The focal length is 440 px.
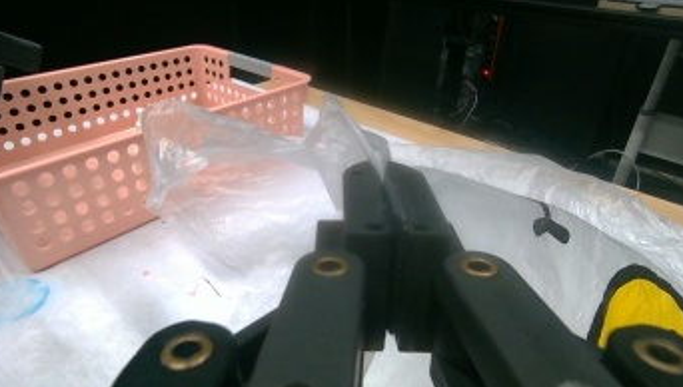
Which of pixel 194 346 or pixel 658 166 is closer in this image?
pixel 194 346

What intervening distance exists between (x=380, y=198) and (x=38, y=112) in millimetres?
477

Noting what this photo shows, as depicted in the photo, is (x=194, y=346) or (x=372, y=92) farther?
(x=372, y=92)

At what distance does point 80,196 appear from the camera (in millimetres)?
307

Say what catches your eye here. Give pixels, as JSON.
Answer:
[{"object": "pink perforated basket", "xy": [72, 146]}, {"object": "clear plastic bag", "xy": [242, 164]}]

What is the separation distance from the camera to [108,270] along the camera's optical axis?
0.31m

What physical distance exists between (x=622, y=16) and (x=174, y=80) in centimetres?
88.1

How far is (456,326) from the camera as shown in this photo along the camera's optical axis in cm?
6.8

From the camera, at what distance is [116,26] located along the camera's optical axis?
104.7 centimetres

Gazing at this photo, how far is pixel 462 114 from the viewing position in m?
1.97

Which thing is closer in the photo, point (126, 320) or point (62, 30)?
point (126, 320)

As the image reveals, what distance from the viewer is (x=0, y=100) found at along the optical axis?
0.41 m

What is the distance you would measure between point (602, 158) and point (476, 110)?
580 millimetres

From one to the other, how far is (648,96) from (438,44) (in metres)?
0.73

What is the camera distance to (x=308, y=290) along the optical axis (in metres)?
0.07

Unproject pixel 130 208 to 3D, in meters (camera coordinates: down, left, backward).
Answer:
(0.012, 0.165, -0.340)

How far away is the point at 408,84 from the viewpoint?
170.5cm

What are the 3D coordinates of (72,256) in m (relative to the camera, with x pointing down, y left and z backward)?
(0.047, 0.200, -0.324)
